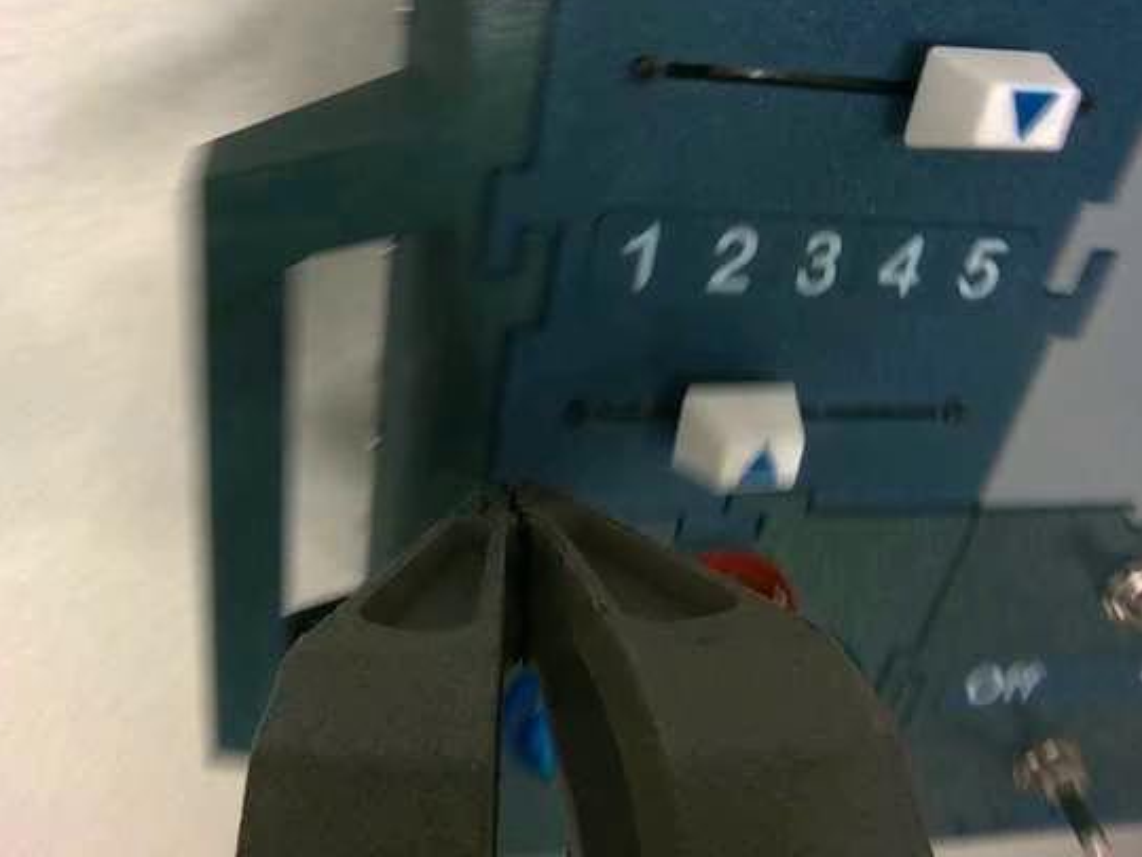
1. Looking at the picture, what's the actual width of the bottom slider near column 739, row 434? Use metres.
~0.019 m.
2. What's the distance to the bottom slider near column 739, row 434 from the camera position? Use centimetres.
~14.0 cm.
